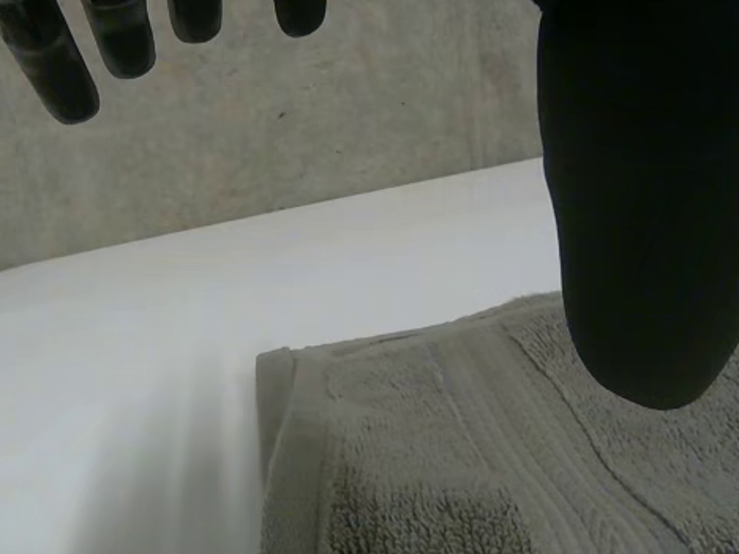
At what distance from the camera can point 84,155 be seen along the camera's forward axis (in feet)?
2.014

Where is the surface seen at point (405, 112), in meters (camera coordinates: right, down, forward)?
(0.037, -0.177, 0.671)

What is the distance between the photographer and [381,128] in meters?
0.671

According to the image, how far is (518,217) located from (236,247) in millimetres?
263

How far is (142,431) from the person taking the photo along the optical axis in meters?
0.343

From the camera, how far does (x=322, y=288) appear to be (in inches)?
19.20

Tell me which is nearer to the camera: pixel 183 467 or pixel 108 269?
pixel 183 467

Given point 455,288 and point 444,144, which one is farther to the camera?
point 444,144

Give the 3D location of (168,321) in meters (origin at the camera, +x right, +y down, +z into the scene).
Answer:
(-0.155, 0.034, 0.468)

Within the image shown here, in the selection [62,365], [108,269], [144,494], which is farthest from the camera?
[108,269]

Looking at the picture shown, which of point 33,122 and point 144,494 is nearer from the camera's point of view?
point 144,494

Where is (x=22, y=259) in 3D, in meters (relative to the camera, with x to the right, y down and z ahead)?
(-0.369, -0.018, 0.631)

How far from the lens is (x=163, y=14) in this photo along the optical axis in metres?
0.585

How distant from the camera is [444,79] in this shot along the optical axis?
669 mm

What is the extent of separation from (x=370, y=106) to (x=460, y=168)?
0.409 feet

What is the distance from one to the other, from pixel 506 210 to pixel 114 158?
0.396m

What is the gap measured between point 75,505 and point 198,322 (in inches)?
7.33

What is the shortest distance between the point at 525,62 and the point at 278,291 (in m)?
0.393

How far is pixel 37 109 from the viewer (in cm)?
59.1

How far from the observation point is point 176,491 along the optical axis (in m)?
0.293

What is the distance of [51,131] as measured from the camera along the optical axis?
1.968ft

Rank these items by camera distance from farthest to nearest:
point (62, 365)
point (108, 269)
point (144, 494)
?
point (108, 269) > point (62, 365) > point (144, 494)

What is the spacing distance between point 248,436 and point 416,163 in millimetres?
436
